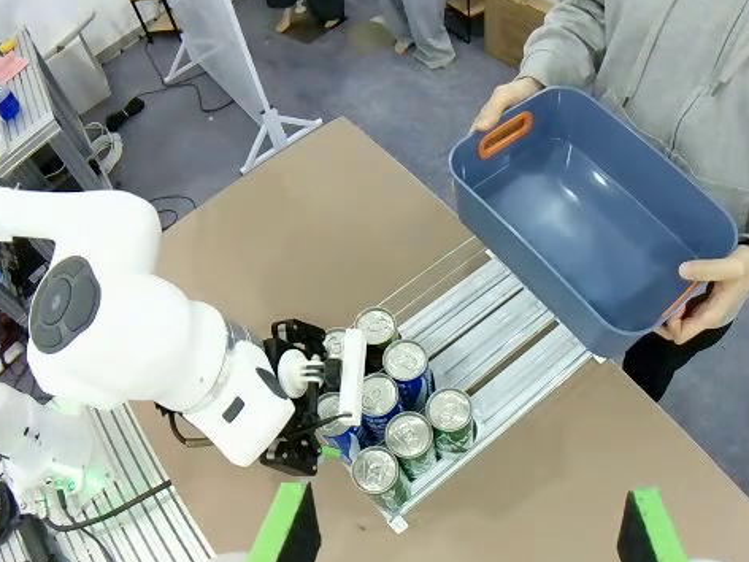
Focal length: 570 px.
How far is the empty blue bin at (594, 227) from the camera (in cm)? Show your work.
True size ≈ 27.7 cm
Edge pixels: (500, 121), (676, 300)
Size in the image = √((676 - 500)² + (300 - 121)²) = 251 px
Distance = focal length × true size / size in the image = 570 × 27.7 / 251 = 62.9 cm
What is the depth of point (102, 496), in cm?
85.0
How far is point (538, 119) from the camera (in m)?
0.64
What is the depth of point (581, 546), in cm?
68.4
